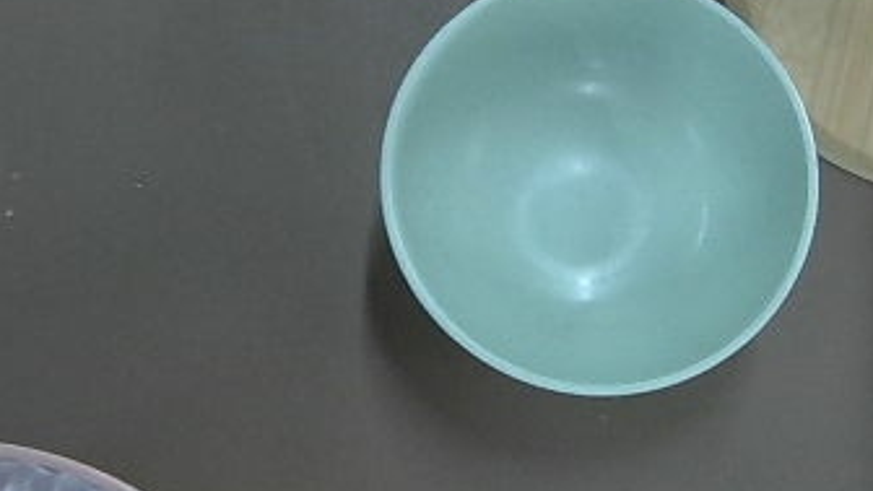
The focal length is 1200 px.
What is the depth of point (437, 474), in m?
0.411
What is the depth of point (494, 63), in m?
0.398
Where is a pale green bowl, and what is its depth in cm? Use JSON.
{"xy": [601, 170], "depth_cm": 41.8}
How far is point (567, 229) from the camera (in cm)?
41.6
